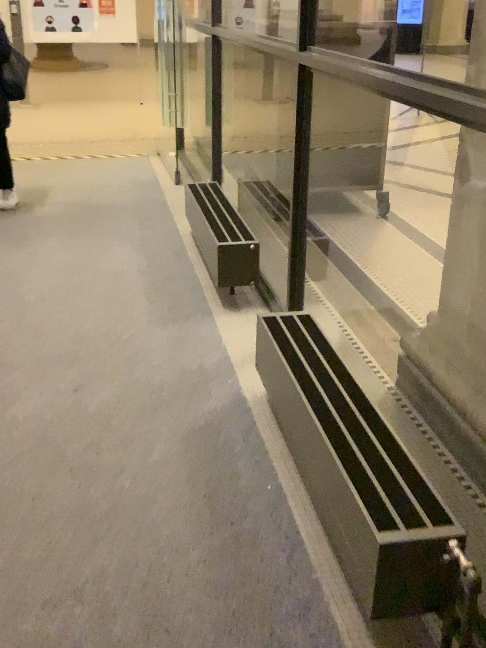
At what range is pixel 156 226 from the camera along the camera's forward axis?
455 cm

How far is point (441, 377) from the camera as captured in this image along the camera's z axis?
2.55 m

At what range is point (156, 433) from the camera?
247 cm

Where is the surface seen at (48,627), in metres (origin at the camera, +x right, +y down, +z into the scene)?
(-0.44, 0.69, 1.73)

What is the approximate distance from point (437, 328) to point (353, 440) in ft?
2.72

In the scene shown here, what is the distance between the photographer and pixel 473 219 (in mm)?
2317

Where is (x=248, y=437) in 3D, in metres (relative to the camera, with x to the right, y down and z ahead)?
(0.02, 0.37, 2.44)

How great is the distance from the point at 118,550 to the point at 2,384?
40.3 inches

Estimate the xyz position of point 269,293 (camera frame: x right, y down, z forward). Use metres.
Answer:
(0.10, -0.12, 2.98)

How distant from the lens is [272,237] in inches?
140

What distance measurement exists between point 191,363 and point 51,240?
68.8 inches

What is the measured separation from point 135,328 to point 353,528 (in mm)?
1688

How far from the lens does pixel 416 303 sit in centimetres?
340

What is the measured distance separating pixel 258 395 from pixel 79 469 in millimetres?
706

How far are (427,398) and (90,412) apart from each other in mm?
1130

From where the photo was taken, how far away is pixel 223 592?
6.04 feet

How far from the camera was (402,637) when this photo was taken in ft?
5.70

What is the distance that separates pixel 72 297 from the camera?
3515 mm
